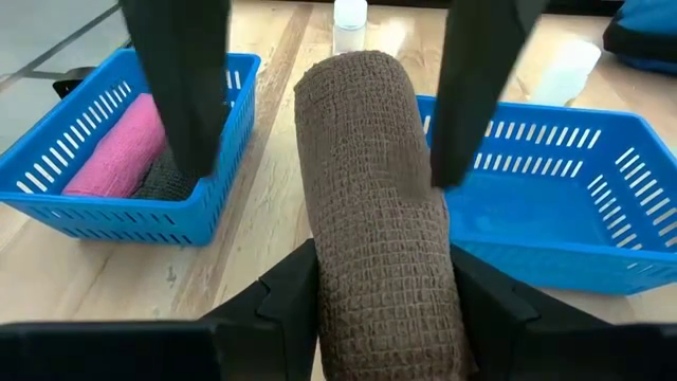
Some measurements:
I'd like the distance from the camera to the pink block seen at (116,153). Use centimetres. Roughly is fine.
around 22 cm
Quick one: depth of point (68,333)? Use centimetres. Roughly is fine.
around 4 cm
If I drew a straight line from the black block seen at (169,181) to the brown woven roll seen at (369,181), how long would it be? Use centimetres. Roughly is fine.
around 16 cm
